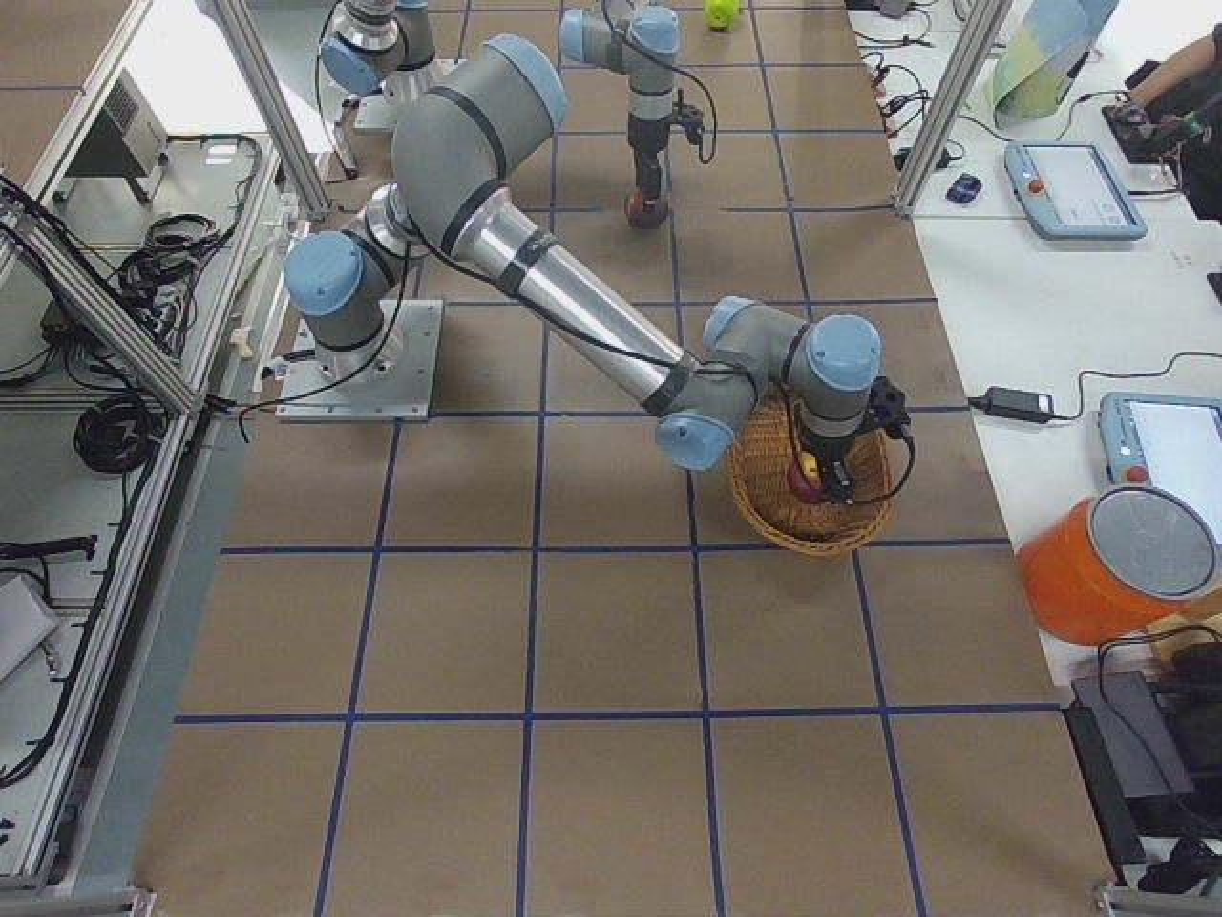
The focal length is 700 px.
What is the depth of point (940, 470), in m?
1.12
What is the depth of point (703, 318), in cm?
127.8
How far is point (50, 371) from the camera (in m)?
2.04
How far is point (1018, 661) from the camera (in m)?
0.98
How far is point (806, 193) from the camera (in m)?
1.44
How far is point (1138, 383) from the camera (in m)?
1.30
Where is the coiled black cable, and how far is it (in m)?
(111, 434), 1.989 m
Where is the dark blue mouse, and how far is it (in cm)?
(967, 188), 153.3 cm
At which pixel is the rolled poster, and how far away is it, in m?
(1047, 46), 1.486 m
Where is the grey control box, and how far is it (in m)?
(128, 134), 2.204 m
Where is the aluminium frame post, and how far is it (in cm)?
(974, 41), 110.2 cm
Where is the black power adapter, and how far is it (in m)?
(1011, 404), 1.255 m
